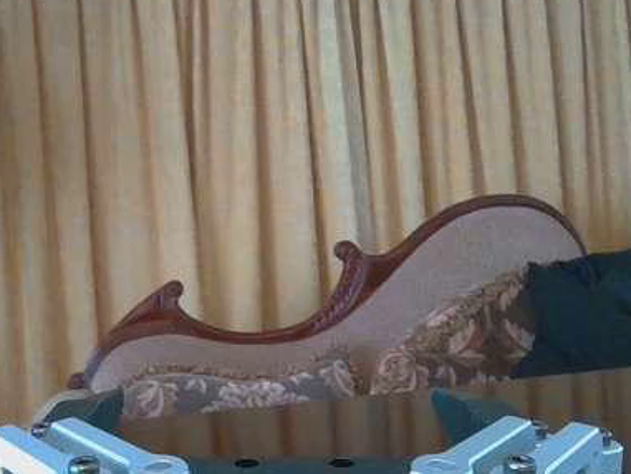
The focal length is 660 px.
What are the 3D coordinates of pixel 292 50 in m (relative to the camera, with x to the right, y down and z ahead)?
(-0.096, -0.736, 2.602)

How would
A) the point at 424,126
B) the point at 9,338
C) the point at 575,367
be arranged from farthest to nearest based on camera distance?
the point at 424,126 → the point at 9,338 → the point at 575,367

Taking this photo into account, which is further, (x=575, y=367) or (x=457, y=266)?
(x=457, y=266)

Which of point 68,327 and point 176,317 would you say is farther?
point 68,327

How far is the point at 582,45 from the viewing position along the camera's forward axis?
2.86 metres

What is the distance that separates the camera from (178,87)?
250.5 cm

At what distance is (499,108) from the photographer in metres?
2.79

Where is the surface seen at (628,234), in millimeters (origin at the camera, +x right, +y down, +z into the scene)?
(1296, -8, 2864)

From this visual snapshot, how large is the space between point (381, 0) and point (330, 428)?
225.9cm

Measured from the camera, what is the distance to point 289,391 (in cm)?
181.7

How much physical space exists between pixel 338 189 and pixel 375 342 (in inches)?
30.47

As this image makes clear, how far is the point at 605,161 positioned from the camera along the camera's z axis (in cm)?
291.1

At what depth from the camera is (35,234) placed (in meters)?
2.42

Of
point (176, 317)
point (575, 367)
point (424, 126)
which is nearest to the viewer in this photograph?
point (575, 367)

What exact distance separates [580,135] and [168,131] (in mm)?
1709

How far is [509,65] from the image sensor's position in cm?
280.6

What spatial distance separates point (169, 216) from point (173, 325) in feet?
2.11

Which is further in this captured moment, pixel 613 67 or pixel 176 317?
pixel 613 67

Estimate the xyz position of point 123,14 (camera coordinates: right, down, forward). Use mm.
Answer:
(-747, -866, 2486)

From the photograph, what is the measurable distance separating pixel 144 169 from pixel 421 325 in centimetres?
124.3

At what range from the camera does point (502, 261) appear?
2.11 m

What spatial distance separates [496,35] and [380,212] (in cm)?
87.7

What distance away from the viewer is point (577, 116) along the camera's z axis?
284.7 cm
